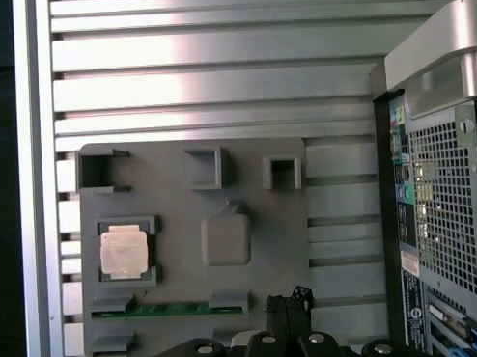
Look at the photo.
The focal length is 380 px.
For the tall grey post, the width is 2.9cm.
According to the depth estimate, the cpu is 35.1cm from the camera.
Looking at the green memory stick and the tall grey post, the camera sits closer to the tall grey post.
